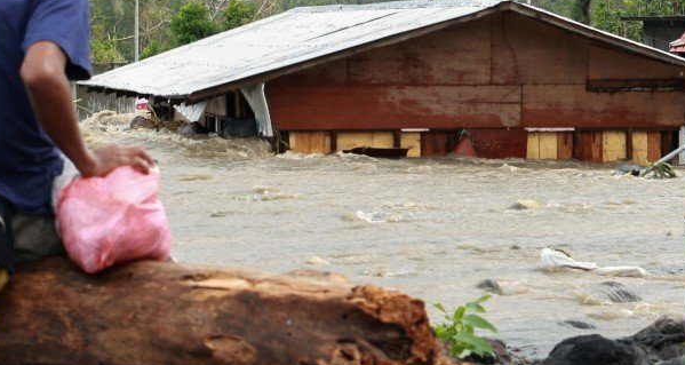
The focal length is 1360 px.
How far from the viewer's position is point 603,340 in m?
6.52

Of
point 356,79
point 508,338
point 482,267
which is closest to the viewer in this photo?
point 508,338

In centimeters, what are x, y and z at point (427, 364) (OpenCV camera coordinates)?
(27, 59, 441)

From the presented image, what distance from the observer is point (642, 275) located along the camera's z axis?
9.98 meters

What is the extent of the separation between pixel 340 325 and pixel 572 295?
16.4 feet

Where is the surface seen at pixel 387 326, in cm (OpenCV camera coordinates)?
(14, 46, 433)

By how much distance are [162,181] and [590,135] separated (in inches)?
286

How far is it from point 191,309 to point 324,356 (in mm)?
479

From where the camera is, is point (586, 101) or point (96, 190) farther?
point (586, 101)

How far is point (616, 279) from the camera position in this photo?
9899 mm

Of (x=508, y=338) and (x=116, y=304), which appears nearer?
(x=116, y=304)

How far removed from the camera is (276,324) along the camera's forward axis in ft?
14.2

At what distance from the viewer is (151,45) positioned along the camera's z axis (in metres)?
51.3

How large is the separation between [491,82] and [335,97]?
7.88ft

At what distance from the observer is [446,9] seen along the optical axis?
21377 millimetres

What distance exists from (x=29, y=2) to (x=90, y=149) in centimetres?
51

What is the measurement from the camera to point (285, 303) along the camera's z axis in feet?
14.3

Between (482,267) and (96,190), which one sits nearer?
(96,190)

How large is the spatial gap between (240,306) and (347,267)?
237 inches

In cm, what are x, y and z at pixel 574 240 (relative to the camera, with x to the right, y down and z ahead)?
(208, 52, 1217)

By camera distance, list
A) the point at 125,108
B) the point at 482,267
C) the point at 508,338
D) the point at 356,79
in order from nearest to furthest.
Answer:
the point at 508,338 < the point at 482,267 < the point at 356,79 < the point at 125,108

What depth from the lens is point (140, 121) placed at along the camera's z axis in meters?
29.2

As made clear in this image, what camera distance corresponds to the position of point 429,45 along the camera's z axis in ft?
66.5
